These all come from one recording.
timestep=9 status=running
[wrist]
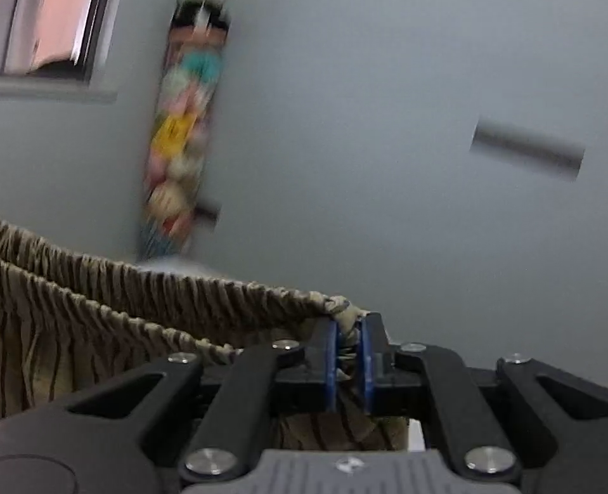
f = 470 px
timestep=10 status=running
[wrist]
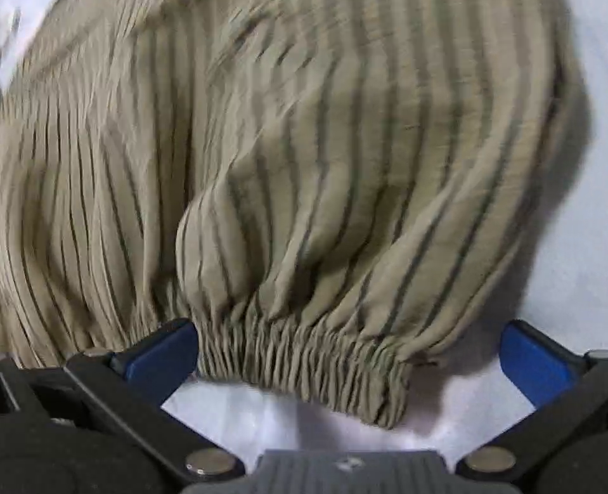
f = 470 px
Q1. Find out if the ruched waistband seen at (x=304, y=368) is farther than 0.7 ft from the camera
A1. no

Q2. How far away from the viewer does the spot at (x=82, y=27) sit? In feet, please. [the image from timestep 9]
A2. It's roughly 6 ft from the lens.

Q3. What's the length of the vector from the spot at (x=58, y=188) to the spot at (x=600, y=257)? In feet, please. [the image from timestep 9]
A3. About 7 ft, straight-line.

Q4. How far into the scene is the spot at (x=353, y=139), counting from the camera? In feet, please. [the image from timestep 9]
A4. It's roughly 6 ft from the lens.

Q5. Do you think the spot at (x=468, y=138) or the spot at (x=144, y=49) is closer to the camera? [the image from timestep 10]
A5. The spot at (x=468, y=138).

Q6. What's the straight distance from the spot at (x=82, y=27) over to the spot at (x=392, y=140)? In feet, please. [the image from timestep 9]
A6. approx 5 ft

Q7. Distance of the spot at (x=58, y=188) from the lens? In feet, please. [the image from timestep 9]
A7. Roughly 6 ft from the viewpoint.

